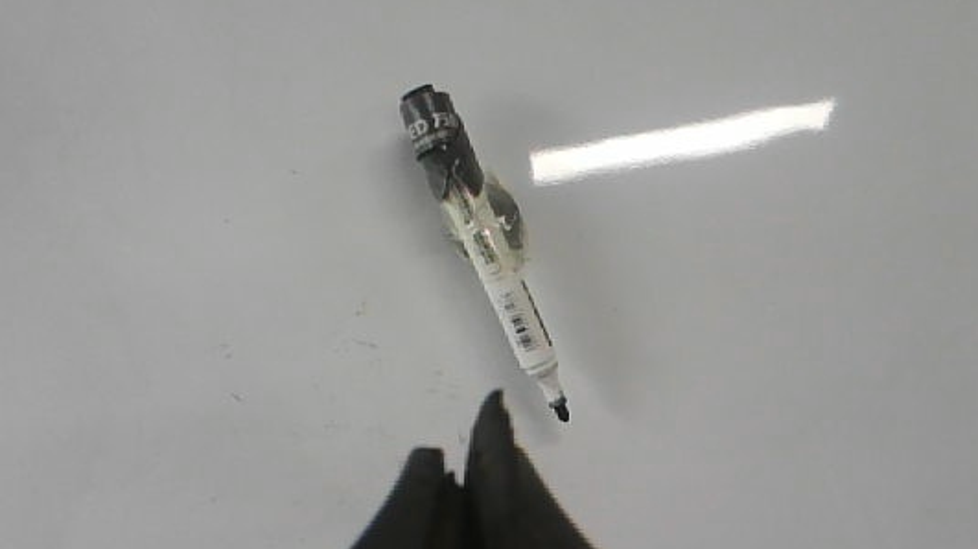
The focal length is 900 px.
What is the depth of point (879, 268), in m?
0.36
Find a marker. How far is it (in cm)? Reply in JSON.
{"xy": [483, 221], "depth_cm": 33.1}
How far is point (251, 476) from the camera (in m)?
0.37
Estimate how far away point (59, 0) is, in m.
0.35
